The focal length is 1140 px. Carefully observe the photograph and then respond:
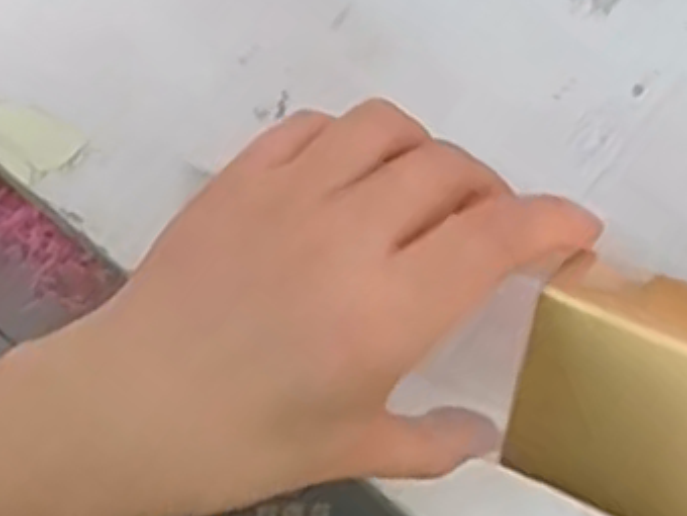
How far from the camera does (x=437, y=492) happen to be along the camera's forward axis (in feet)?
1.231

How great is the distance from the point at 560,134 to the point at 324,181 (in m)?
0.160

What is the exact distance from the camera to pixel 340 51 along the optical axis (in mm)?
432

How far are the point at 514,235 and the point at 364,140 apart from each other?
49 millimetres

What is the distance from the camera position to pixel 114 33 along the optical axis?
17.04 inches

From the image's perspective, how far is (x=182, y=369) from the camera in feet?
0.908

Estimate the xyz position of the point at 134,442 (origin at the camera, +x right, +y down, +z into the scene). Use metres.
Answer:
(-0.050, 0.043, 0.276)

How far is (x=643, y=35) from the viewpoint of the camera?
44.1 centimetres

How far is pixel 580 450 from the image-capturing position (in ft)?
0.968

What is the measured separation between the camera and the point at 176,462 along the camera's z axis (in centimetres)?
28.1

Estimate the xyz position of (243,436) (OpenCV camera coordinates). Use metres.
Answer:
(-0.024, 0.042, 0.280)

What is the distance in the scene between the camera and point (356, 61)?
43.0cm

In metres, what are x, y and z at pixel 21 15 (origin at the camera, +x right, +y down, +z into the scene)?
(-0.124, -0.094, 0.433)

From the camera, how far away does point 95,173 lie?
1.356ft
